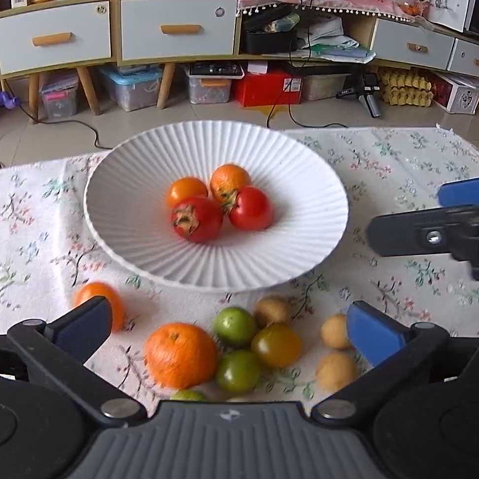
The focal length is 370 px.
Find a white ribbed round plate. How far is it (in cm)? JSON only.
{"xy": [126, 212], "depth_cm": 27.7}
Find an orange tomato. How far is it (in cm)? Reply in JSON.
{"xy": [184, 188], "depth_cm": 29.4}
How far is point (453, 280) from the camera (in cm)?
27.9
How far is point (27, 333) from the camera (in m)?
0.085
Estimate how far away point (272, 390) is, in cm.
20.5
